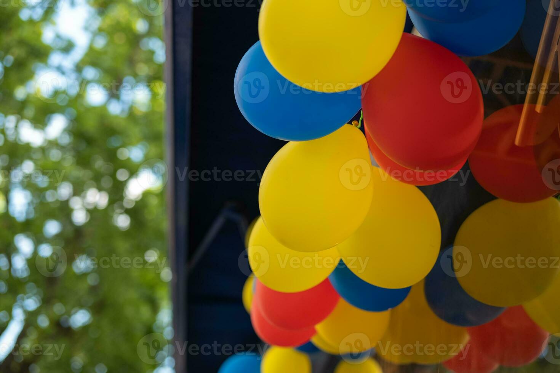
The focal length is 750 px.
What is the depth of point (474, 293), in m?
1.470
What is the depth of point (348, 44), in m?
1.297
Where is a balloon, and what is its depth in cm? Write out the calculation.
Pixel: (424, 107)
Edge pixels: (410, 34), (436, 170)
Size in the image = √((436 - 410)² + (170 - 34)²) = 138 px
True size ≈ 24.6 cm
Depth = focal length · true size / size in the image = 750 · 24.6 / 138 = 133.7 cm
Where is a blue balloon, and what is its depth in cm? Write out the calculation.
Pixel: (288, 102)
Edge pixels: (233, 82), (345, 123)
Size in the image = √((345 - 233)² + (123 - 82)²) = 119 px
True size ≈ 22.5 cm
Depth = focal length · true size / size in the image = 750 · 22.5 / 119 = 141.8 cm
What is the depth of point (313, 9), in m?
1.300
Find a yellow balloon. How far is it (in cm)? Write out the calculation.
Pixel: (317, 190)
Edge pixels: (277, 240), (362, 133)
Size in the image = √((362 - 277)² + (240 - 133)²) = 137 px
True size ≈ 26.0 cm
Depth = focal length · true size / size in the image = 750 · 26.0 / 137 = 142.3 cm
